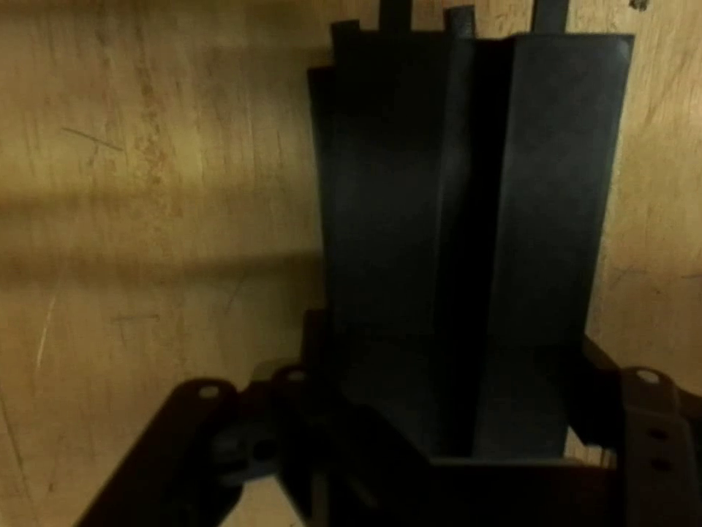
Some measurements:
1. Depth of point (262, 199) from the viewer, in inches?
about 7.1 in
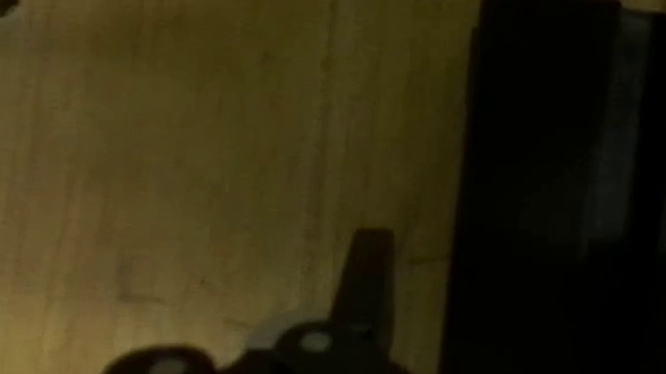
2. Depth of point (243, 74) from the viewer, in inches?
about 7.2 in
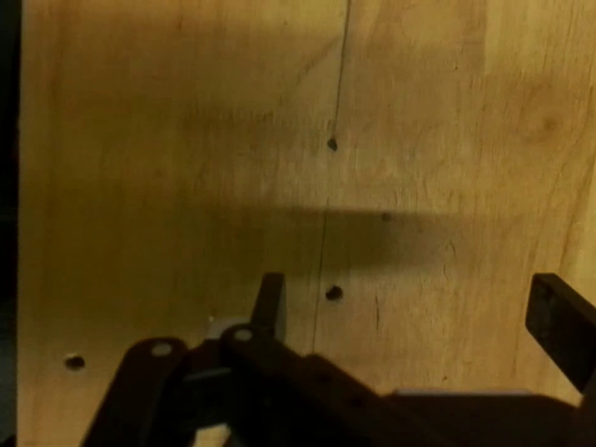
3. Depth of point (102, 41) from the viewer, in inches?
about 8.3 in
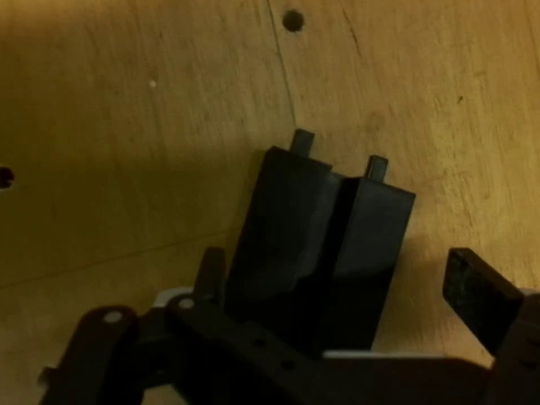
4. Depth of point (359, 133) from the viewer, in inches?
about 7.2 in
